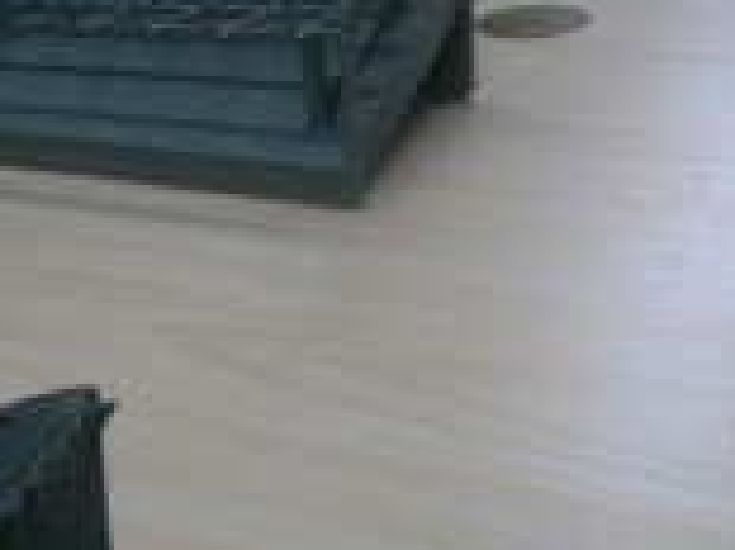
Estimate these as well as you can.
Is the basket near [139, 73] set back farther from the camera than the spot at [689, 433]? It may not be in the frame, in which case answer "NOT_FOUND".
yes
